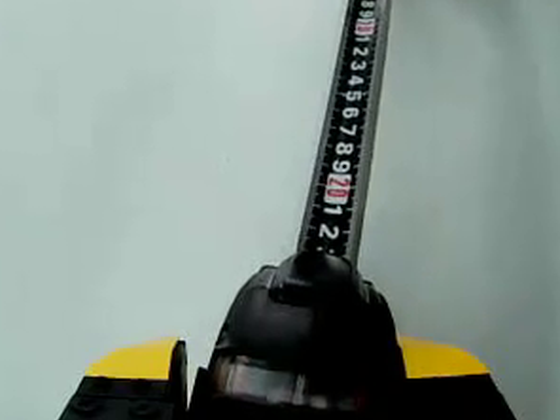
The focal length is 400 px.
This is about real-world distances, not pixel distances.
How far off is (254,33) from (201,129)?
70 millimetres

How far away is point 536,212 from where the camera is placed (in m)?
0.172

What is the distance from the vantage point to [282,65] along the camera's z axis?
0.679 ft

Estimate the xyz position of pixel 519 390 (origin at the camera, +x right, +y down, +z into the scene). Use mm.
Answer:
(104, 87, 145)

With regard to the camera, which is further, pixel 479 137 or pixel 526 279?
pixel 479 137

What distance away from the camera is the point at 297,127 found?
19.3cm

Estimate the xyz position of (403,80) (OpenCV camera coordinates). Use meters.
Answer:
(0.067, -0.069, 0.201)

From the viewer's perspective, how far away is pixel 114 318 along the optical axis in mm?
165

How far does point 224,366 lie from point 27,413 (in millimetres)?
144

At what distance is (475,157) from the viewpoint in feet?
0.603

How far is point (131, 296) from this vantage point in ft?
0.553

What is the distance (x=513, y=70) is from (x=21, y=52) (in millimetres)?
328

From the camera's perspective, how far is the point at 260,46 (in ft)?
0.697

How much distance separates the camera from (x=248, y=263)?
17.2 centimetres

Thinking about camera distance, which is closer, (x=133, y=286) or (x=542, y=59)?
(x=133, y=286)

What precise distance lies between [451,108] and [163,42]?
17.0 cm

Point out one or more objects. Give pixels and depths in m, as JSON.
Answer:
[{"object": "blade", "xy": [356, 93], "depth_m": 0.195}]

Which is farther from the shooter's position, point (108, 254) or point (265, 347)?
point (108, 254)
